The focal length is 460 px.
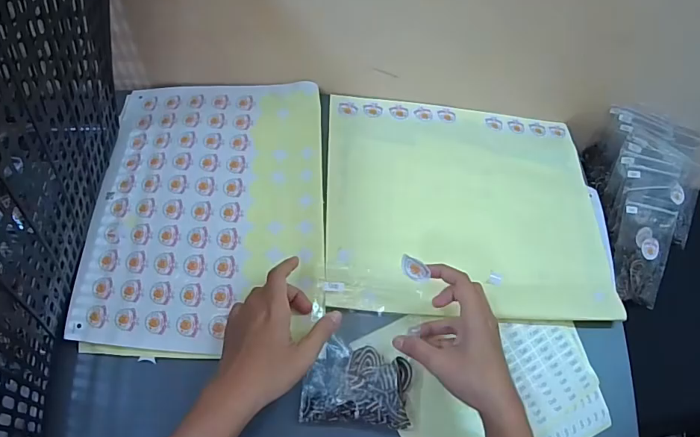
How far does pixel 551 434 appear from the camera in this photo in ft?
1.235

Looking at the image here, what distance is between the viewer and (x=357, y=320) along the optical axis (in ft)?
1.347

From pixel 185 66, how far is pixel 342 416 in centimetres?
43.5

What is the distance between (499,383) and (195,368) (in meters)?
0.262

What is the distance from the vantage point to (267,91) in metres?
0.547

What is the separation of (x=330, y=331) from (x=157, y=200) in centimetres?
23.1

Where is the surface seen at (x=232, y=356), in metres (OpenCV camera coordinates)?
(-0.090, 0.105, 0.334)

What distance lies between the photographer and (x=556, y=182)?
0.526 metres

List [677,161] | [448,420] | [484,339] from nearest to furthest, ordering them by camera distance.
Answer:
[484,339] → [448,420] → [677,161]

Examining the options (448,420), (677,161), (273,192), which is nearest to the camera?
(448,420)

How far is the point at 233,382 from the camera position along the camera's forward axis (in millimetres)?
315

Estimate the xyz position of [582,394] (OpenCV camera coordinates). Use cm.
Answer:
(23.6, 17.7, 39.9)

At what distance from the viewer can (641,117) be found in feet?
1.787

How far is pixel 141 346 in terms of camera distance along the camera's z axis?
0.374m

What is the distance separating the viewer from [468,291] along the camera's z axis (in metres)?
0.362

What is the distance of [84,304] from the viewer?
0.381 meters

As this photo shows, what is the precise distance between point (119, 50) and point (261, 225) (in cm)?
28.4

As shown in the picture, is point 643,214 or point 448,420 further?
point 643,214

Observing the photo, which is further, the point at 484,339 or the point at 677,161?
the point at 677,161

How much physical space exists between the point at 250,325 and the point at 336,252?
12.9 centimetres

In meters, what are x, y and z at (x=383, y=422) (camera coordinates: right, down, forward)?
(0.028, 0.171, 0.359)

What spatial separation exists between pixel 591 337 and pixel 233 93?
0.501m

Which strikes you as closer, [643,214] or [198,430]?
[198,430]
